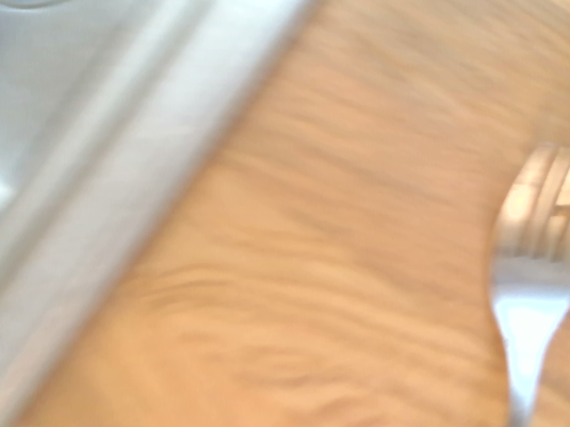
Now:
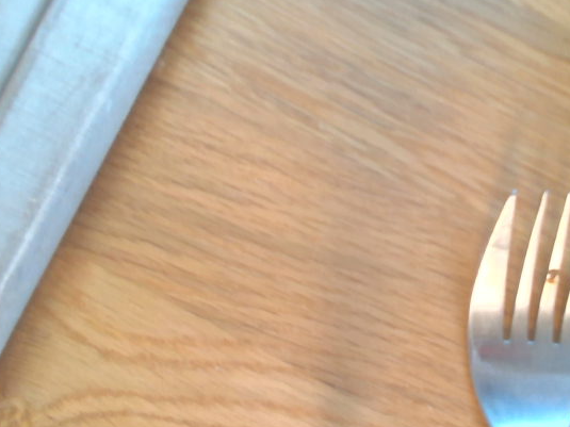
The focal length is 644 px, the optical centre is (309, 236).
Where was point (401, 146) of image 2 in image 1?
[465, 107]
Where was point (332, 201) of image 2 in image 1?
[409, 142]
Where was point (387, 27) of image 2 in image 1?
[467, 16]
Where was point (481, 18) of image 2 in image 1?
[538, 19]
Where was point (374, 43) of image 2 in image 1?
[456, 27]
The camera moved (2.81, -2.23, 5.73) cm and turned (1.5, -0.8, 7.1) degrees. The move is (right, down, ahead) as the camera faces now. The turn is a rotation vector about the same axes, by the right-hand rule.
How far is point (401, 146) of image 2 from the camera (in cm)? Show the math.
Match in image 1: (465, 107)
Lens distortion: small
With the camera's turn undone = (465, 107) rotated by (-1.5, 0.8, -7.1) degrees = (458, 105)
Disparity in x = 458 - 401 = 57 px
Pixels from centre = 458 - 309 = 149 px
Depth = (focal length × move right - pixels from centre × move ahead) / disparity = (644 × 2.81 - 149 × 5.73) / 57 = (1809.64 - 853.77) / 57 = 955.87 / 57 = 16.8 cm
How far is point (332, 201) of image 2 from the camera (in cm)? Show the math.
Match in image 1: (409, 142)
Lens distortion: small
With the camera's turn undone = (409, 142) rotated by (-1.5, 0.8, -7.1) degrees = (406, 147)
Disparity in x = 406 - 332 = 74 px
Pixels from centre = 406 - 309 = 97 px
Depth = (focal length × move right - pixels from centre × move ahead) / disparity = (644 × 2.81 - 97 × 5.73) / 74 = (1809.64 - 555.81) / 74 = 1253.83 / 74 = 16.9 cm
